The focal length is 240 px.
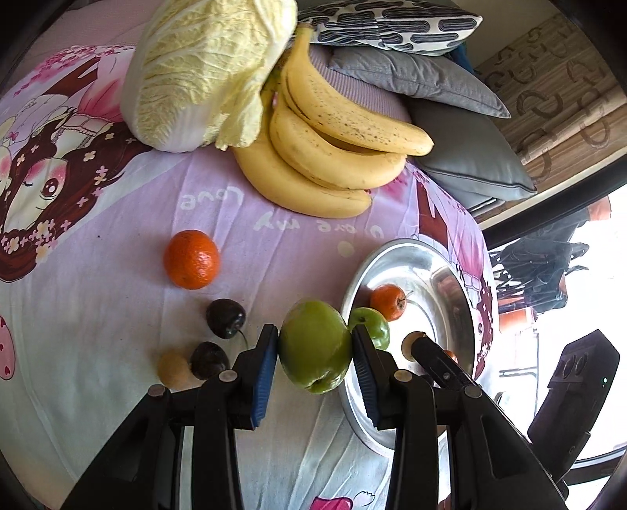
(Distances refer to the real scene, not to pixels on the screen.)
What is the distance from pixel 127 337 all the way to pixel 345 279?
0.609 feet

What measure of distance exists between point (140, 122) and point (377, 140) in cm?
19.5

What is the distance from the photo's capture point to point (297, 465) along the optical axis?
0.146 m

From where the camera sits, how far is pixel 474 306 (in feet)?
1.082

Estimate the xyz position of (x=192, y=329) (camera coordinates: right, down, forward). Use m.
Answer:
(-0.083, 0.041, 0.148)

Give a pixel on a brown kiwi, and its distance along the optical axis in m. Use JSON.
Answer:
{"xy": [174, 369], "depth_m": 0.120}

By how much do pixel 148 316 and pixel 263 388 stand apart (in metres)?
0.109

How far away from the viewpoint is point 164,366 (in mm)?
119

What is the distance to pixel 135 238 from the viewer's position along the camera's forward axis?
14.0 centimetres

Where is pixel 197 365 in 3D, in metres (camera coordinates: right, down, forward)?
(-0.073, 0.061, 0.132)

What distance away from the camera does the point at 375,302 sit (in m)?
0.213

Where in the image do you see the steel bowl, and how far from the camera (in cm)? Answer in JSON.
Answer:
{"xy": [454, 283], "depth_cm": 26.9}

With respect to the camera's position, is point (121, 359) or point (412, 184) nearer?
point (121, 359)

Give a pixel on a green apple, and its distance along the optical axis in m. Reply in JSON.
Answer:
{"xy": [314, 350], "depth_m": 0.101}

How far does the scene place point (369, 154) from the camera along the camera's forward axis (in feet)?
0.671

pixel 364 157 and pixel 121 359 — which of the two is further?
pixel 364 157

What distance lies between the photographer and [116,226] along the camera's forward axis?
134mm

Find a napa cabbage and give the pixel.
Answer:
(204, 70)

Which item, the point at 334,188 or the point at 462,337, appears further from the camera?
the point at 462,337

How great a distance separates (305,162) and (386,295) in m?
0.134

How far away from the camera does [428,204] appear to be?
0.350 meters
